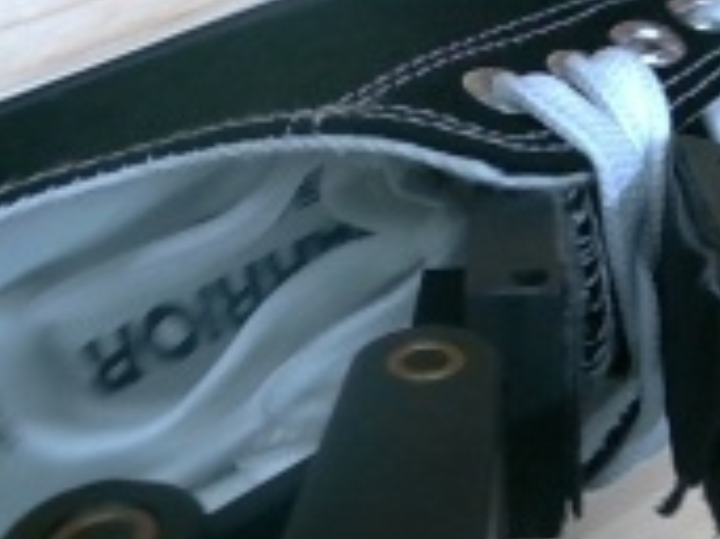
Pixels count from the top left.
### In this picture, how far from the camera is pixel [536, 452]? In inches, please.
The depth is 3.4 inches.

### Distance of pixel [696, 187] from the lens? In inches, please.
Maybe 3.8 inches.

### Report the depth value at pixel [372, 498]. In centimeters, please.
It's 6.4 centimeters away.

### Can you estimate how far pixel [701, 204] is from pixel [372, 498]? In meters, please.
~0.052 meters

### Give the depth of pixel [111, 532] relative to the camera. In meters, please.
Around 0.068 meters.

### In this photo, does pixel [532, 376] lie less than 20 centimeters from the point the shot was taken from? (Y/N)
Y

